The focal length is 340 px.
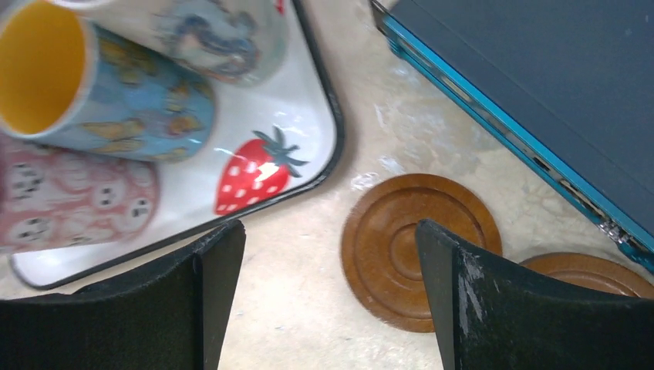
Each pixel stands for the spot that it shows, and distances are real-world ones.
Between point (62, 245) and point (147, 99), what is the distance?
127 mm

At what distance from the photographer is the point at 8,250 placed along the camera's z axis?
0.673 feet

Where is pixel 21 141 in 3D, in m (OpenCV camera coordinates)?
(-0.187, -0.029, 0.198)

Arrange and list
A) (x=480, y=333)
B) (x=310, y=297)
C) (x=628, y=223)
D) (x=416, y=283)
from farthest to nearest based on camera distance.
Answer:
(x=310, y=297) > (x=416, y=283) > (x=628, y=223) > (x=480, y=333)

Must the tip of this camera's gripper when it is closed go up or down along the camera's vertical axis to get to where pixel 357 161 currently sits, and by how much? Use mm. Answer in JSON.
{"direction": "up", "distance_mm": 37}

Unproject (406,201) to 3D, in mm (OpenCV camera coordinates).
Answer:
(52, 8, 237)

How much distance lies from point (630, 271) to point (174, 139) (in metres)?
0.315

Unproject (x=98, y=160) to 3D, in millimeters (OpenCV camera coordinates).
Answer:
(-173, -22, 243)

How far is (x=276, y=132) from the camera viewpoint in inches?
10.68

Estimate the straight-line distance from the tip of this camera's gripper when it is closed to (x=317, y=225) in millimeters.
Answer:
114

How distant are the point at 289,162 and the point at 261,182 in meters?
0.029

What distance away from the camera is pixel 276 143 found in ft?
0.888

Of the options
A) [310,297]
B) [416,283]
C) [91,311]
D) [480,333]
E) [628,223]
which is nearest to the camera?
[91,311]

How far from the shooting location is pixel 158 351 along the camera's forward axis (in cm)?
7.7

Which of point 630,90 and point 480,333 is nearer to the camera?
point 480,333

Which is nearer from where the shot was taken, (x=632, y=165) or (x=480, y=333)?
(x=480, y=333)

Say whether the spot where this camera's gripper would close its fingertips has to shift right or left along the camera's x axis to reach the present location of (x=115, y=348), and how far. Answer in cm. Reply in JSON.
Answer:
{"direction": "left", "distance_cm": 3.9}

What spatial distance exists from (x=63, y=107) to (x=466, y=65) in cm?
26.5

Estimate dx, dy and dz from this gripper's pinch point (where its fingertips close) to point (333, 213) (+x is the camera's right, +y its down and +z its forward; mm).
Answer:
(2, 3, 110)

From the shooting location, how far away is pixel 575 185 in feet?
0.595

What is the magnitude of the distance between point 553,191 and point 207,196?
0.262 m

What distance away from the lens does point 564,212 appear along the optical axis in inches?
8.59

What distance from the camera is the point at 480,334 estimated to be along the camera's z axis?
86 millimetres

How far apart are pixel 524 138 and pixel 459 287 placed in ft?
0.420

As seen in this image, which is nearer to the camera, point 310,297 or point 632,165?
point 632,165

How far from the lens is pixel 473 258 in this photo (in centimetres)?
9.5

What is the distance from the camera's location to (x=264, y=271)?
27.2 cm
